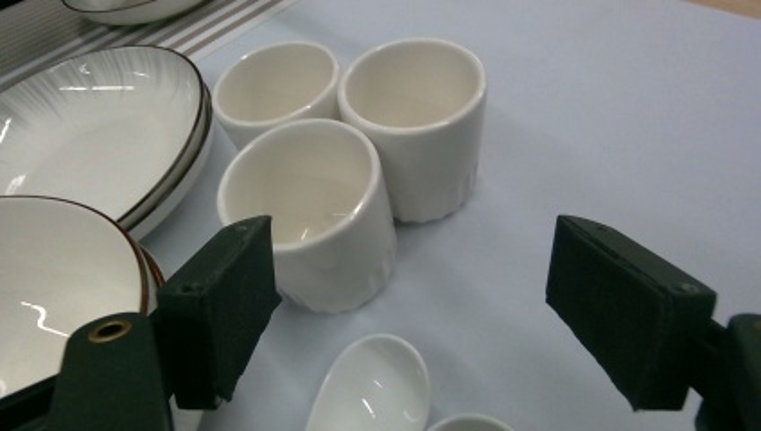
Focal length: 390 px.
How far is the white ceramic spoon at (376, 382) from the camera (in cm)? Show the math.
True span ≈ 4.2 cm
Endpoints: (323, 382), (428, 382)
Span in the image = 428 − 323 = 105 px
Depth = focal length × true span ÷ span in the image = 390 × 4.2 ÷ 105 = 15.6 cm
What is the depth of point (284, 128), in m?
0.16
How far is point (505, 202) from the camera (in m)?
0.20
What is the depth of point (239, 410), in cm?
16.7
